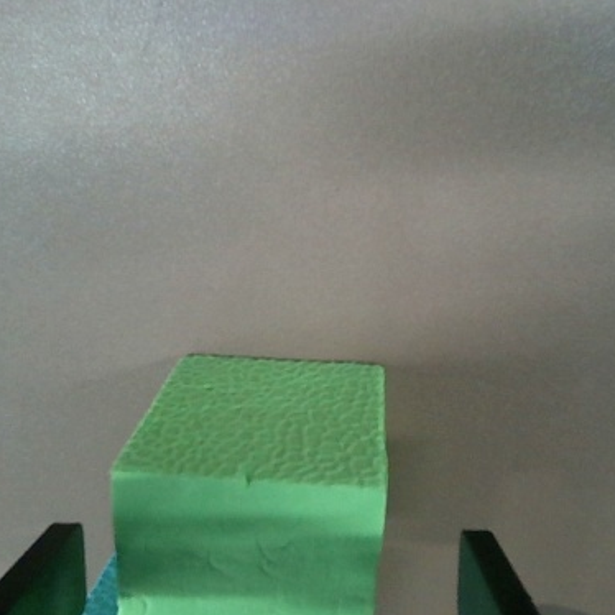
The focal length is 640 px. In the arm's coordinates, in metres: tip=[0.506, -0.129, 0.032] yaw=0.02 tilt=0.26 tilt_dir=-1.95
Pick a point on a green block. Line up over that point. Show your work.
Green block: pixel (250, 536)
Spot straight below the gripper: (272, 562)
Gap right in the image ≈ -0.002 m
Gap up in the image ≈ 0.024 m
Image right, in the arm's axes = (cos(yaw), sin(yaw)) = (cos(0.02), sin(0.02)) = (1.000, 0.020)
Image up, in the arm's axes = (-sin(yaw), cos(yaw)) = (-0.020, 1.000)
Move = gap right × image right + gap up × image up = -0.002 × (1.000, 0.020) + 0.024 × (-0.020, 1.000) = (-0.002, 0.024) m
New position = tip + move = (0.506, -0.129) + (-0.002, 0.024) = (0.504, -0.105) m
Length of the move = √((-0.002)² + 0.024²) = 0.024 m
Lined up before moving (within 0.02 m)? 0.024 ≥ 0.02, so no
